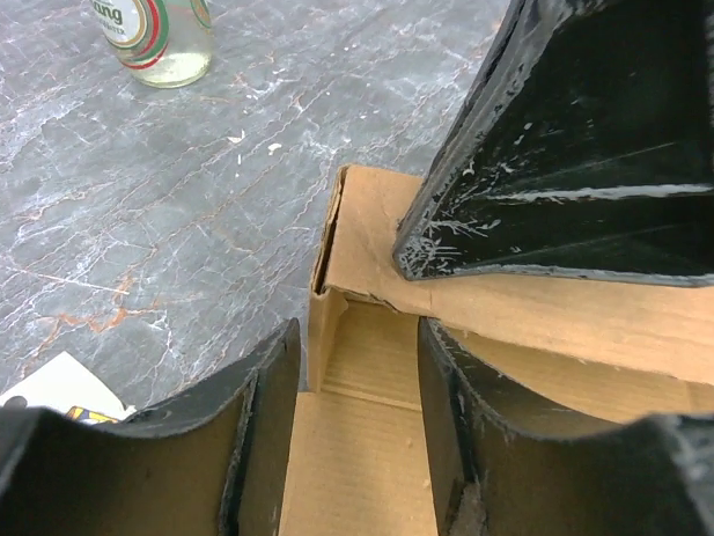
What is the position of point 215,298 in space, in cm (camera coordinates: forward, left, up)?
(22.4, 7.0, -1.5)

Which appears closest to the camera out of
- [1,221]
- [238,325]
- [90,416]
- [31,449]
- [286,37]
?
[31,449]

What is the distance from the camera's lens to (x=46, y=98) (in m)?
0.29

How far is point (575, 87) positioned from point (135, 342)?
20.3 cm

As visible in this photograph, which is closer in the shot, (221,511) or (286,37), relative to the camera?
(221,511)

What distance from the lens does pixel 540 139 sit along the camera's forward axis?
0.306 feet

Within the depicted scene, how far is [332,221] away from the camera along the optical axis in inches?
5.72

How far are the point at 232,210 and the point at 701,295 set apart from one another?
0.712 ft

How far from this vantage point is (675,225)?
98 millimetres

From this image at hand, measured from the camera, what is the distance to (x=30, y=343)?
0.677 ft

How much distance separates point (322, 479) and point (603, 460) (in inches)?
6.38

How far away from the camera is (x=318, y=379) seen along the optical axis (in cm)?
18.7

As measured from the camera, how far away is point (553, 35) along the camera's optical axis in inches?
2.89

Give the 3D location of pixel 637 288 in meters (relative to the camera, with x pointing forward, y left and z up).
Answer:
(0.147, -0.092, -0.007)

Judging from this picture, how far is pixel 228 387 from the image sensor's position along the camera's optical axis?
9.1cm

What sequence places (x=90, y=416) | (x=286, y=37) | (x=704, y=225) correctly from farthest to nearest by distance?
(x=286, y=37) → (x=90, y=416) → (x=704, y=225)

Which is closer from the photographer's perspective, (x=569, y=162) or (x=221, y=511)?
(x=221, y=511)

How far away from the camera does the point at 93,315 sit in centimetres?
21.5

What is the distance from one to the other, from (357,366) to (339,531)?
0.218ft

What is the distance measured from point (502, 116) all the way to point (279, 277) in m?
0.16

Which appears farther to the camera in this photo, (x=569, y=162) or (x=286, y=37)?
(x=286, y=37)

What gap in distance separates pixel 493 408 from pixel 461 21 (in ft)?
1.26

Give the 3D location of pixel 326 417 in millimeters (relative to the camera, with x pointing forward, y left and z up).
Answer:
(195, 13, -64)
